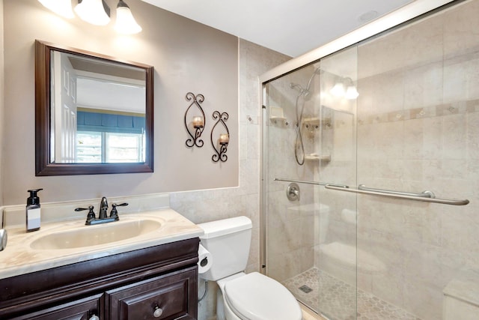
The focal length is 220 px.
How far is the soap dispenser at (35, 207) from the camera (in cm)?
101.5
